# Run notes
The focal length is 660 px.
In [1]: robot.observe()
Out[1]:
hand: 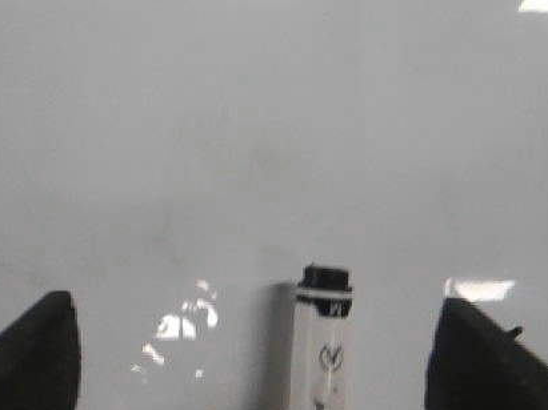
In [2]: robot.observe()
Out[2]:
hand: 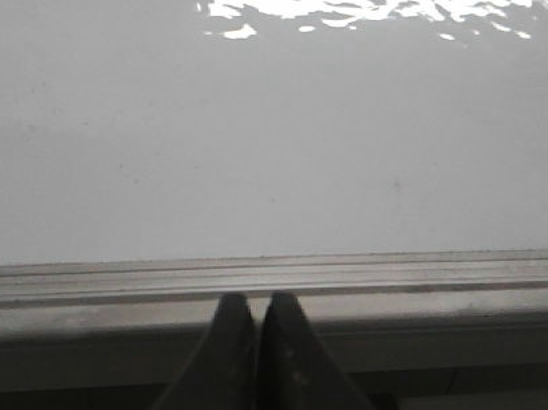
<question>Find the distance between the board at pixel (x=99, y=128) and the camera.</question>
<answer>0.186 metres</answer>
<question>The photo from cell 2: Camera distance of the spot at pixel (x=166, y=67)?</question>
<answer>0.191 metres</answer>
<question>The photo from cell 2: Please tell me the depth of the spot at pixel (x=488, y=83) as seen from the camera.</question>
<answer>0.204 metres</answer>
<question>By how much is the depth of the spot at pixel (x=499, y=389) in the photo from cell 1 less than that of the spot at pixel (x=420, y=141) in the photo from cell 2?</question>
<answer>0.105 metres</answer>
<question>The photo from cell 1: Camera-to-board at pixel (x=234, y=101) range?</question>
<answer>0.191 metres</answer>
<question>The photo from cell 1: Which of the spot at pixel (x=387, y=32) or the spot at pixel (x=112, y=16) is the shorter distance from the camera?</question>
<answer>the spot at pixel (x=112, y=16)</answer>
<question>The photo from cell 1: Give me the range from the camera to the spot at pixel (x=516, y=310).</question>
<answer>0.243 metres</answer>
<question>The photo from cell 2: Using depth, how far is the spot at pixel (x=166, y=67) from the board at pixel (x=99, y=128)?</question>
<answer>0.026 metres</answer>
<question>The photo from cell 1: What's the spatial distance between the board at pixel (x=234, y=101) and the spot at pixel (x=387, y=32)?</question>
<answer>0.060 metres</answer>
